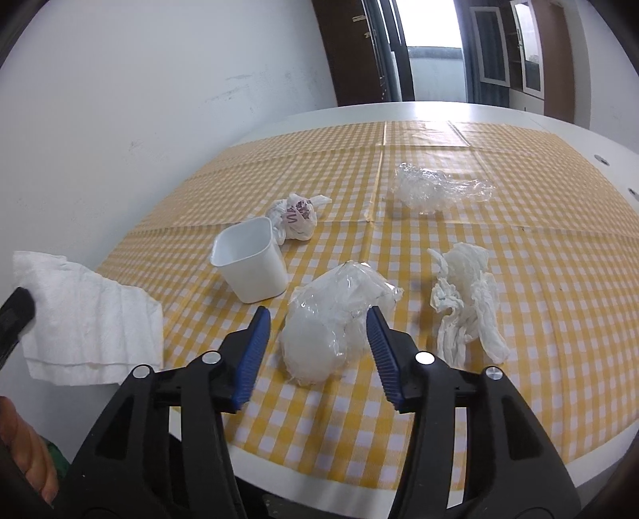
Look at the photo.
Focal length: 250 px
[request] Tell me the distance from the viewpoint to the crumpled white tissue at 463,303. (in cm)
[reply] approximately 16 centimeters
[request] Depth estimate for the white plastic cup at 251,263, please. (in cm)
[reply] approximately 20 centimeters
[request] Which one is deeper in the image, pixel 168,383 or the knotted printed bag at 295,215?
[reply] the knotted printed bag at 295,215
